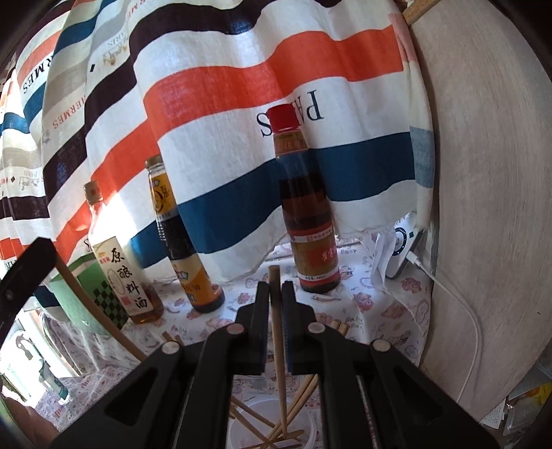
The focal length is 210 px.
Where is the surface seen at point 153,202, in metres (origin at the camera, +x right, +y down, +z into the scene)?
(-0.163, -0.042, 0.250)

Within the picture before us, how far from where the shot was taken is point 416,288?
0.233 metres

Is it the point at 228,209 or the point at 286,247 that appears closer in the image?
the point at 228,209

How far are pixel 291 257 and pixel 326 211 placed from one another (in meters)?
0.131

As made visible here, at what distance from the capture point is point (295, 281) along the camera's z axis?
32.9cm

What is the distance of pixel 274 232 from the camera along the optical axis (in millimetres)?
282

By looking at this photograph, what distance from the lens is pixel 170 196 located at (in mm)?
249

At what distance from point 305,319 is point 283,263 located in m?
0.273

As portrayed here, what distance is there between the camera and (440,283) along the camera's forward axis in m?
0.201

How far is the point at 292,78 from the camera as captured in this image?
0.631 ft

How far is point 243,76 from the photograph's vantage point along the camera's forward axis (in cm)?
22.2

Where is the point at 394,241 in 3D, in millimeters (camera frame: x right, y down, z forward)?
(163, 12, 252)

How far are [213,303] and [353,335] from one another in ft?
0.710

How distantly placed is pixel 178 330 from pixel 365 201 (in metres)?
0.317

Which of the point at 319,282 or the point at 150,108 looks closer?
the point at 150,108

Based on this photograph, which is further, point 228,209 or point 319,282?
point 319,282

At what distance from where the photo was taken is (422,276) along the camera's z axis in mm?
245

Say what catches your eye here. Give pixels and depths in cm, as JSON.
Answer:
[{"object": "red-capped bottle", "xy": [311, 221], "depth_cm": 25.7}]
